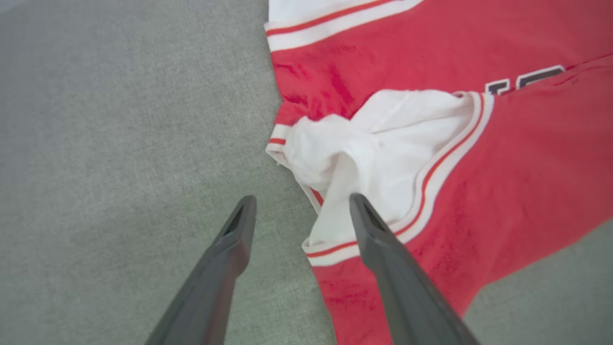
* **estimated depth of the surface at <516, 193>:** 14.3 centimetres
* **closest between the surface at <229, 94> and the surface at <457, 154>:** the surface at <457, 154>
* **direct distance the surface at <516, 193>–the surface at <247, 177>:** 17.0 centimetres
